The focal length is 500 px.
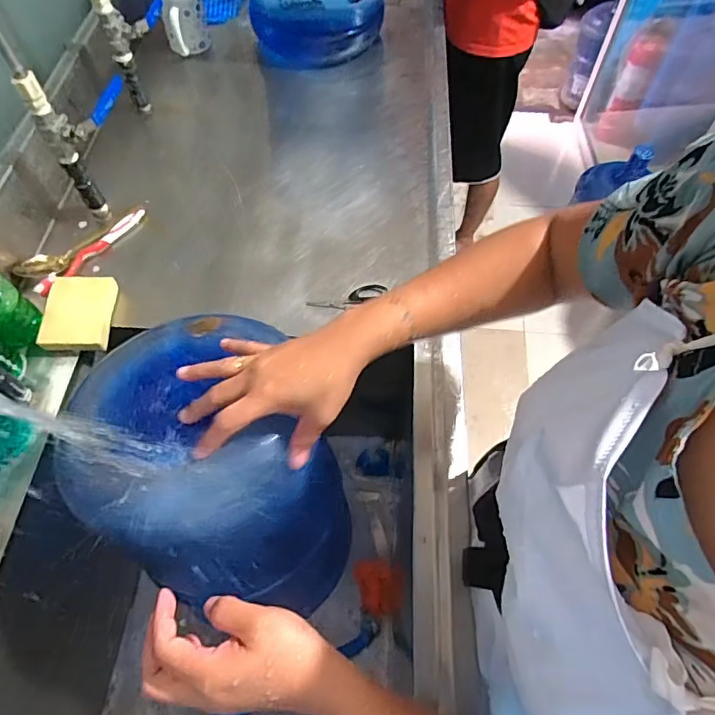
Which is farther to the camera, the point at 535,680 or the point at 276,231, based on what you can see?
the point at 276,231

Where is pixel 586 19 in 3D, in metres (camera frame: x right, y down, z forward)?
(0.957, -1.410, 2.073)

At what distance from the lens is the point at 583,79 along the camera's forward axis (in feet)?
7.223

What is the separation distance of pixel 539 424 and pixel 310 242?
0.500m

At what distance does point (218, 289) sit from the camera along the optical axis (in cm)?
72.4

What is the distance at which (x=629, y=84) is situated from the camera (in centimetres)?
202.9

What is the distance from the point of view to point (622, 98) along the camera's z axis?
208.8cm

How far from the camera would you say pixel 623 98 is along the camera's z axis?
209.1cm

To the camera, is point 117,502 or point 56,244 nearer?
point 117,502

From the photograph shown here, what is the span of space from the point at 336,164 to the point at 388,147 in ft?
0.315

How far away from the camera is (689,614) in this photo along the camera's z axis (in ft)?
0.680

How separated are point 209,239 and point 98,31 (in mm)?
358

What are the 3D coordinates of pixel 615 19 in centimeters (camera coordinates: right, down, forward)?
(103.4, -135.6, 199.0)

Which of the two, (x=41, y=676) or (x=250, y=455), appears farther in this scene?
(x=41, y=676)

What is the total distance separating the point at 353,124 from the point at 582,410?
749mm

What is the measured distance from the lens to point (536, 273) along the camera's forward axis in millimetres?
431

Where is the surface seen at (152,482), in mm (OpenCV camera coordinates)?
(-167, 102, 404)

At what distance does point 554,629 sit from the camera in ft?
0.864

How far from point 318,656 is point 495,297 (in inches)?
12.05

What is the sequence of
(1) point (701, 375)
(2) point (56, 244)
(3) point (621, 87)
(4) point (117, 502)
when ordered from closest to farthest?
(1) point (701, 375), (4) point (117, 502), (2) point (56, 244), (3) point (621, 87)

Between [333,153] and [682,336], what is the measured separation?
690 mm

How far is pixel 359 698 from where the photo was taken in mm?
328

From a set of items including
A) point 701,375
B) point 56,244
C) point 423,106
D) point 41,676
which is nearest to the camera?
point 701,375
